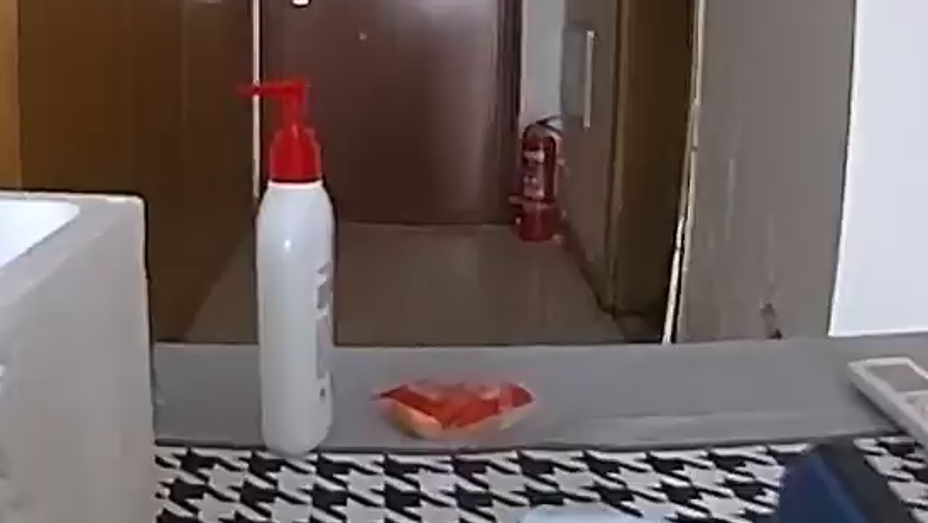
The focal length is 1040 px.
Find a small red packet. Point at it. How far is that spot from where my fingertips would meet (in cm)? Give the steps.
Where the fingertips would meet: pixel (357, 432), depth ≈ 12.9 cm
Small red packet: pixel (435, 412), depth ≈ 55.8 cm
Forward = object depth − fingertip depth = 55.8 − 12.9 = 42.9 cm
Right of the fingertips ≈ 4.7 cm
Down from the fingertips ≈ 10.9 cm
Total distance = √(forward² + right² + down²) = √(42.9² + 4.7² + 10.9²) = 44.5 cm
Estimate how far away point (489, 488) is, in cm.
50.5
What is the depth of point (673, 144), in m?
2.875
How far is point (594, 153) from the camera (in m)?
3.319
